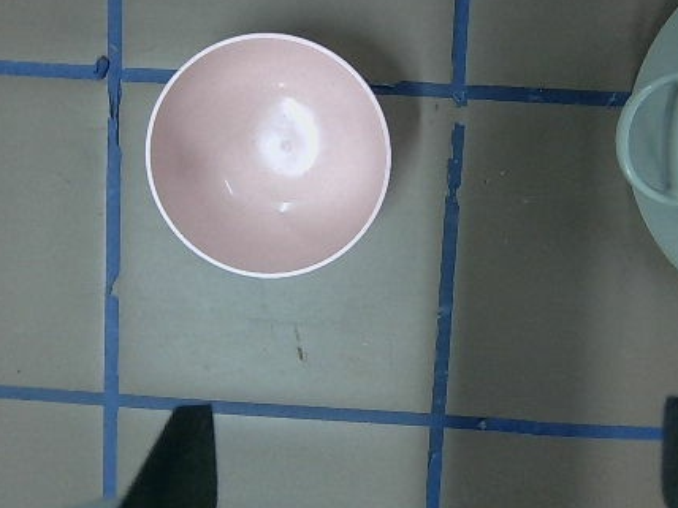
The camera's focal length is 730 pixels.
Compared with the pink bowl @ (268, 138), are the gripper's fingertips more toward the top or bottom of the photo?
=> Bottom
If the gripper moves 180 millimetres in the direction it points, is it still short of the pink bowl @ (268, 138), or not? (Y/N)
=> Y
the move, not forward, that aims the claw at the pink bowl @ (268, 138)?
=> Left: 87 millimetres; up: 34 millimetres
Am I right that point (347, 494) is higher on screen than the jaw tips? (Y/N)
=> N
